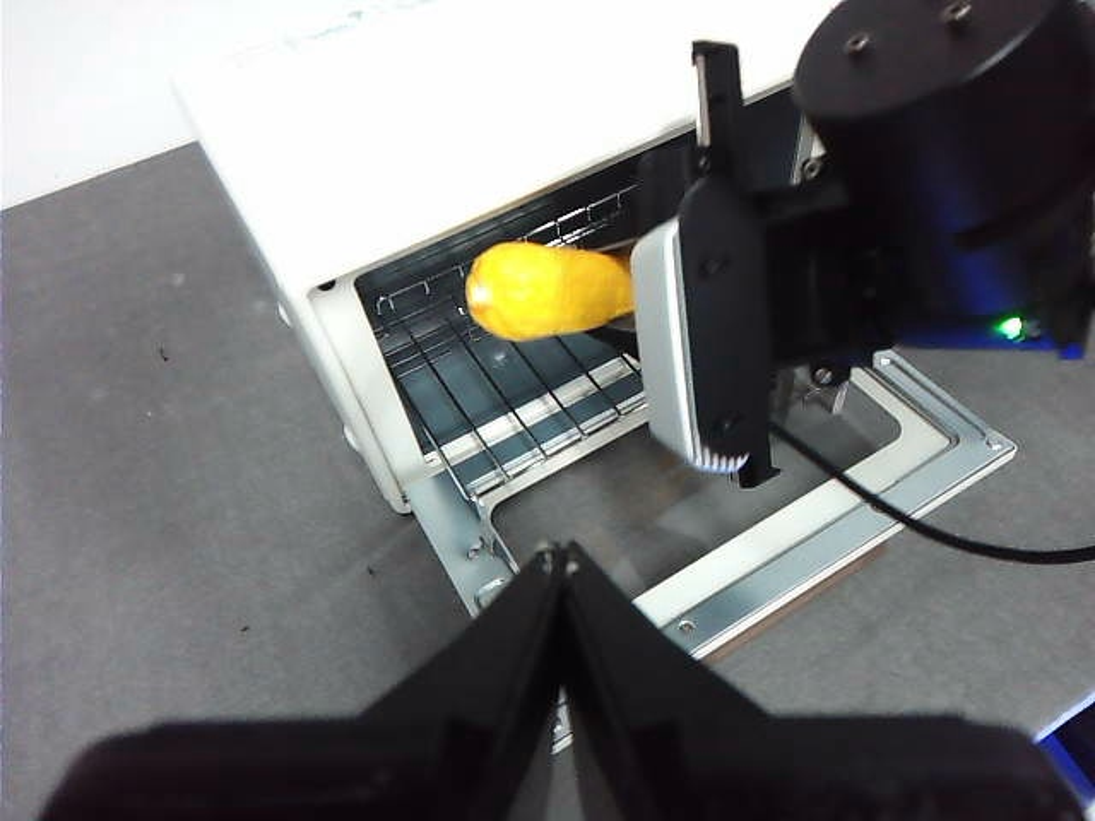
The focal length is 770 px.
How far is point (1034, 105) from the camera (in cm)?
16.4
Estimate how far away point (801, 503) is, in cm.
39.9
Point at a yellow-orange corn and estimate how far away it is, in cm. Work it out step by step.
Location: (539, 291)
Opposite edges: (549, 336), (559, 246)
Size in pixels = √((559 - 549)² + (336 - 246)²) = 91 px
Physical size ≈ 3.7 cm
Depth = focal length · physical size / size in pixels = 770 · 3.7 / 91 = 31.3 cm
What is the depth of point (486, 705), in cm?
8.0
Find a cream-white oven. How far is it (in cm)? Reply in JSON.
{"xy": [377, 120], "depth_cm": 36.1}
